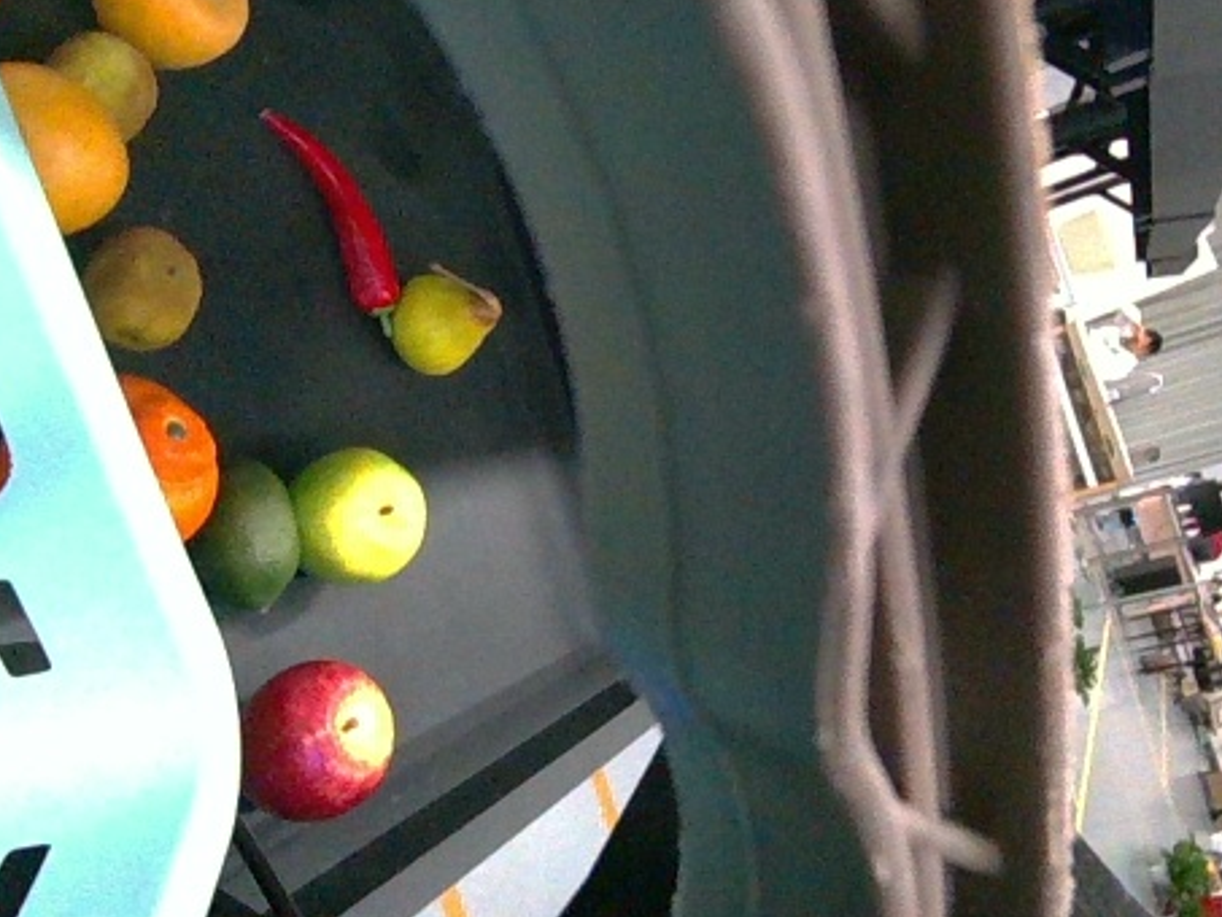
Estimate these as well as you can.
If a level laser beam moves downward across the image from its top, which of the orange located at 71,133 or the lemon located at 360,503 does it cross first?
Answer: the orange
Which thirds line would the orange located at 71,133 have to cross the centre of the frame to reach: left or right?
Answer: right
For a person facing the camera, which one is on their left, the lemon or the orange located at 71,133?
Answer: the lemon
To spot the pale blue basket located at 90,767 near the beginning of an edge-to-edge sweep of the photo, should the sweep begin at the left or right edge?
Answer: left
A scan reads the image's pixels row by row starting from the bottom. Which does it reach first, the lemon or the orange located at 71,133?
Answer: the lemon
